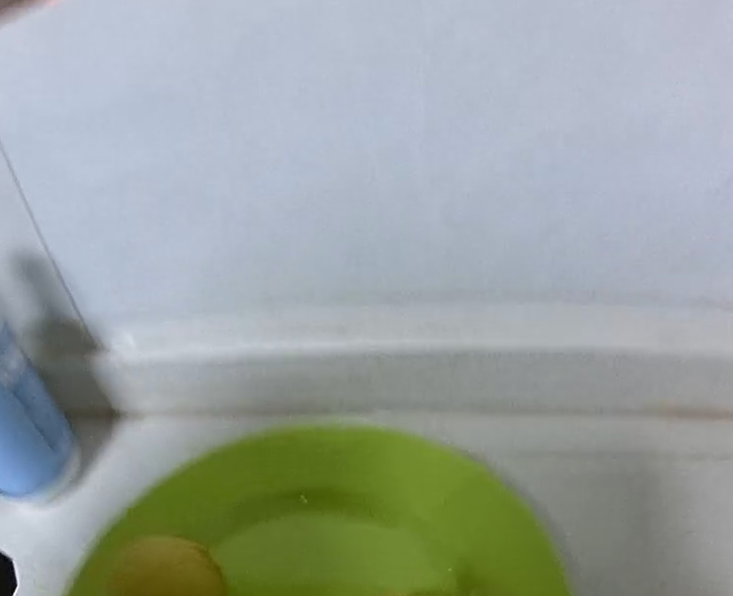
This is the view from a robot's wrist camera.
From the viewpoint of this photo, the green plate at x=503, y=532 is 230mm away.
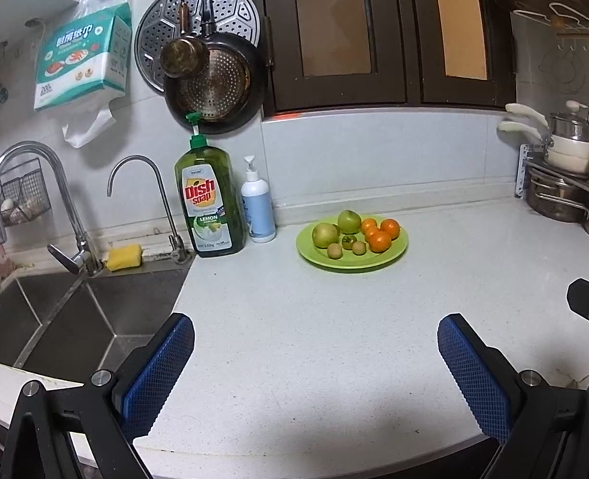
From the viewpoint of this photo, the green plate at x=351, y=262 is 516mm away.
